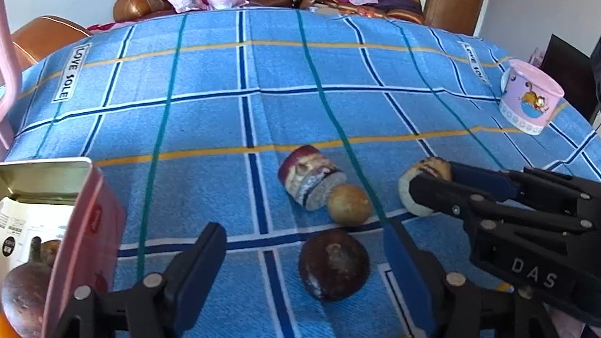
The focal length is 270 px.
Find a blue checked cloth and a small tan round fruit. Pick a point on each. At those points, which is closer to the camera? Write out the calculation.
Blue checked cloth: at (208, 139), depth ≈ 20.6 cm
Small tan round fruit: at (348, 204), depth ≈ 15.2 cm
Depths: 15.2 < 20.6
Closer to the camera: small tan round fruit
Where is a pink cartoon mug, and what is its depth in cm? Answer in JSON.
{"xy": [528, 102], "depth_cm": 26.7}
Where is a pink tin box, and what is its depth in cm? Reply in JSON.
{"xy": [83, 221], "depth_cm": 9.8}
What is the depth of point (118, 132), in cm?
20.0
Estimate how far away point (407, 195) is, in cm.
15.9
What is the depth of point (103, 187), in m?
0.121
